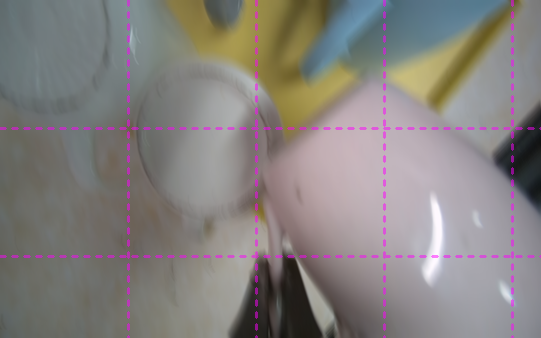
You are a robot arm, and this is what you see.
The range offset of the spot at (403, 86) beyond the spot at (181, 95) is sixty-six millimetres.
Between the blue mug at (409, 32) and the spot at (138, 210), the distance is two hundred sixty millimetres.
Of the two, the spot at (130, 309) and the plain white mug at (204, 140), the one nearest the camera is the plain white mug at (204, 140).
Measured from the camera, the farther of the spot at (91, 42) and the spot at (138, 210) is the spot at (138, 210).
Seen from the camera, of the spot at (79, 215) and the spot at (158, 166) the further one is the spot at (79, 215).
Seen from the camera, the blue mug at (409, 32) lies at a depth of ninety-four millimetres.
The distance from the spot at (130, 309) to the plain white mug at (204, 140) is two hundred sixty millimetres.
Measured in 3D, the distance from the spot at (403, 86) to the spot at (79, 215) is three hundred forty-four millimetres.
